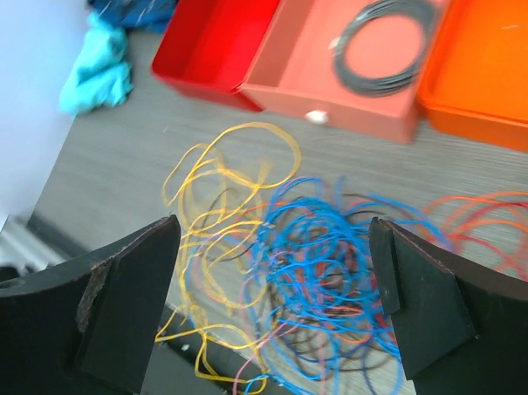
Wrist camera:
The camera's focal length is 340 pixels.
How much space is there between your fingertips and the orange tray seen at (487, 90)?
About 10.8 inches

